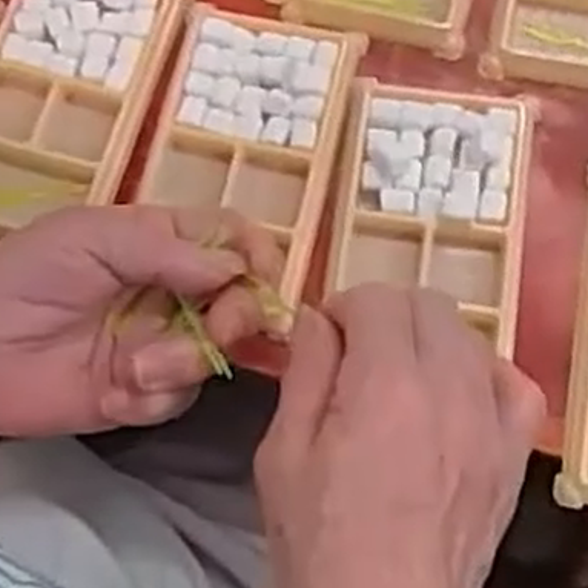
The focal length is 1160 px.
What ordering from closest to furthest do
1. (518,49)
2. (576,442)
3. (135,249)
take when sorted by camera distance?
(135,249) → (576,442) → (518,49)

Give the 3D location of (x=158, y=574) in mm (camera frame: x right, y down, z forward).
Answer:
(-53, 109, 466)

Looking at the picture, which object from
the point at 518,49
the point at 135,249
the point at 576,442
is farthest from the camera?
the point at 518,49

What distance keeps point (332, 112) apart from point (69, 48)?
0.396ft

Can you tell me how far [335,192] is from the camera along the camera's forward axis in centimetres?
48.2

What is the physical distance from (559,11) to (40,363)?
0.268 metres

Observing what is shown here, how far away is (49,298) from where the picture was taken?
0.394 m

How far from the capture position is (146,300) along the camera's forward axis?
42.4 cm

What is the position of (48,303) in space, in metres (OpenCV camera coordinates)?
(-0.083, 0.003, 0.395)

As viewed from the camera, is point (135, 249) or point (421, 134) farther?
point (421, 134)

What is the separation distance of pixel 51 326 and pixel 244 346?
0.097 m

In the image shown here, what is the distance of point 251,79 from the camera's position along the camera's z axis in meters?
0.495

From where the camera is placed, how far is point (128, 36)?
50.4 centimetres

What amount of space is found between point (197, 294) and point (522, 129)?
0.161m

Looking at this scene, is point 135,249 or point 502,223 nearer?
point 135,249

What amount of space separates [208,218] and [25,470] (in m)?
0.138

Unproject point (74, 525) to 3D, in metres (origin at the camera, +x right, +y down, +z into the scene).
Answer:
(-0.084, 0.088, 0.455)

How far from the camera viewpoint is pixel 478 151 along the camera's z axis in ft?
1.557

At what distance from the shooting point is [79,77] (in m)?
0.504

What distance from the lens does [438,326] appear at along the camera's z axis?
1.212 feet

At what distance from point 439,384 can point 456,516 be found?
0.039 meters

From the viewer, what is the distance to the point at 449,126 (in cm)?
47.9

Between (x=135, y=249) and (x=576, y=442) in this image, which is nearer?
(x=135, y=249)
